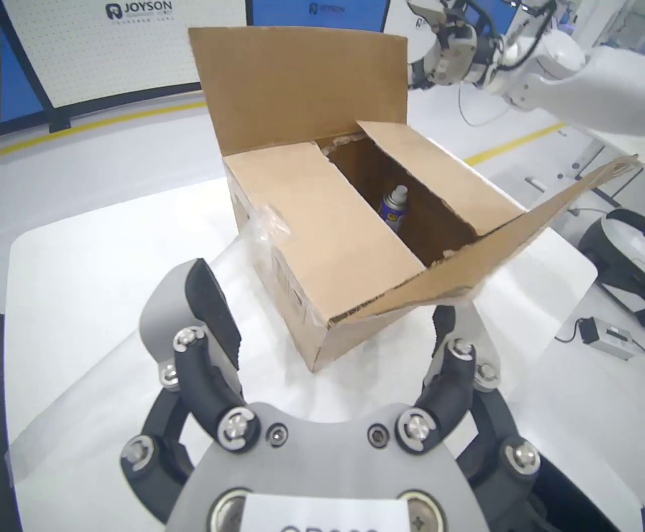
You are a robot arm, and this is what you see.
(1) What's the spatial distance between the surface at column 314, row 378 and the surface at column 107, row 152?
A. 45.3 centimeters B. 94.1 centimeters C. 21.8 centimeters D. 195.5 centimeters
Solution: D.
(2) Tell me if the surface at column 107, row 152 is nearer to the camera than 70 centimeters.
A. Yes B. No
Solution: B.
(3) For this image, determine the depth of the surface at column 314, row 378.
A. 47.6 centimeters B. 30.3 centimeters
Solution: B.
